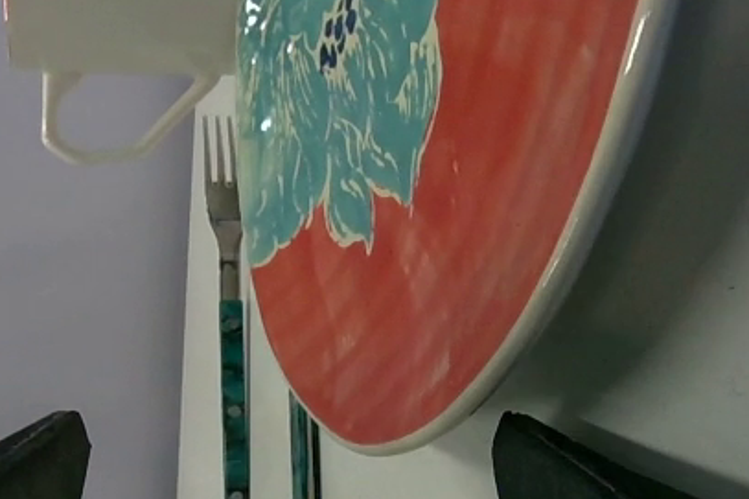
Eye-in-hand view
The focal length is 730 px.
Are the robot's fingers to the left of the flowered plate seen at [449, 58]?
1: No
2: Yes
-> 2
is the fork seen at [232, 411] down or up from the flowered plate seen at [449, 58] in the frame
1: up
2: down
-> 2
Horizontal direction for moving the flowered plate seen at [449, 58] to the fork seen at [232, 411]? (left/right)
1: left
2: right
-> 1
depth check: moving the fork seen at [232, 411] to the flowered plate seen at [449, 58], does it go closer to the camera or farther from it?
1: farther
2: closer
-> 2
